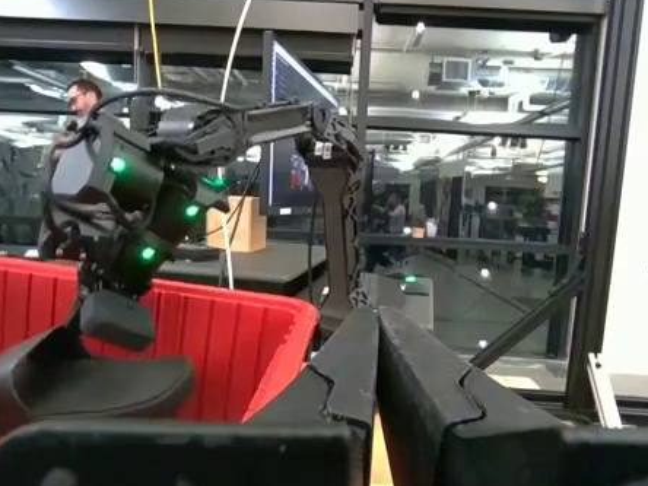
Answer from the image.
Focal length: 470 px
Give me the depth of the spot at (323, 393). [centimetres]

6.5 centimetres

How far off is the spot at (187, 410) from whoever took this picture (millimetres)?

567 millimetres

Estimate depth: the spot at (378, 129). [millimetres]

3509 millimetres

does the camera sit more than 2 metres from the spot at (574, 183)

yes

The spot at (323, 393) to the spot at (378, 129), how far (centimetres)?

357.4 centimetres

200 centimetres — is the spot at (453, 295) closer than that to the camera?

no

